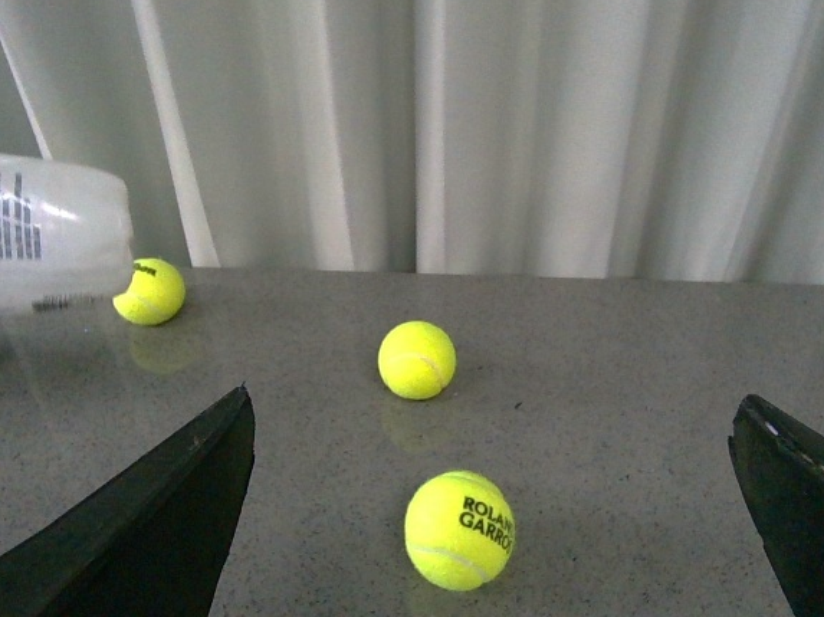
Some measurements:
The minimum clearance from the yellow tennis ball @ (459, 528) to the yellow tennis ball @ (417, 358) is 12.7 centimeters.
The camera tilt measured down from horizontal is 33 degrees.
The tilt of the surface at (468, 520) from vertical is 50 degrees.
